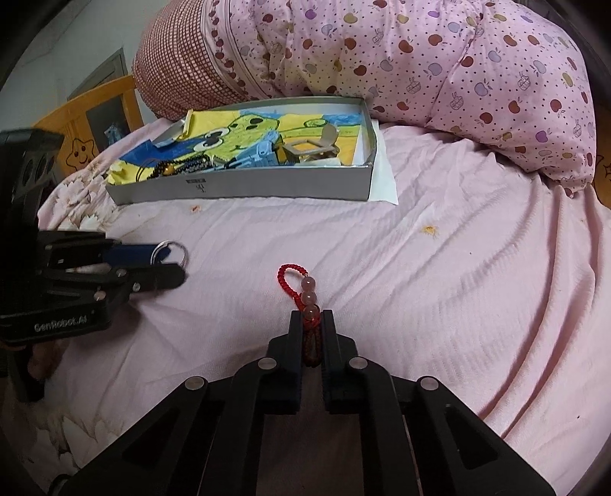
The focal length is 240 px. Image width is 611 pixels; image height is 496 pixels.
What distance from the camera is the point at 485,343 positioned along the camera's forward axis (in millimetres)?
95

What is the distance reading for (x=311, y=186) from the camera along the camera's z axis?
0.631 ft

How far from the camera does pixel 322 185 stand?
0.623 ft

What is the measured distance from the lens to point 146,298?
13.7 cm

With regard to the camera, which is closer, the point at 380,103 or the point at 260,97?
the point at 380,103

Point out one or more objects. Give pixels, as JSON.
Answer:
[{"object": "red cord bracelet", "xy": [302, 286]}]

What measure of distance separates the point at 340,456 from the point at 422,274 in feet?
0.372

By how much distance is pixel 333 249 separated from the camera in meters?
0.157

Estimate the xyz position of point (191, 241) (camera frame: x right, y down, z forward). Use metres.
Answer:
(-0.094, -0.013, 0.176)

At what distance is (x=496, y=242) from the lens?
0.461 ft

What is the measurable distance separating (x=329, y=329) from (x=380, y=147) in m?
0.262

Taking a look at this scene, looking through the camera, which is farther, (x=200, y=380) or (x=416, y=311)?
(x=416, y=311)

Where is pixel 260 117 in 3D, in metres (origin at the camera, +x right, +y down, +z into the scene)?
(-0.083, -0.246, 0.355)

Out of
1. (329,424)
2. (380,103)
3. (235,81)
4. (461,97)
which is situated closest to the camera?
(329,424)

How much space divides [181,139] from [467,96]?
47.7 centimetres

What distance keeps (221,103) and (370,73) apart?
339 mm

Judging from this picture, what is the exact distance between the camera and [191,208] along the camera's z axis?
210mm

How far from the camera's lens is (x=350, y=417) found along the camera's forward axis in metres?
0.087
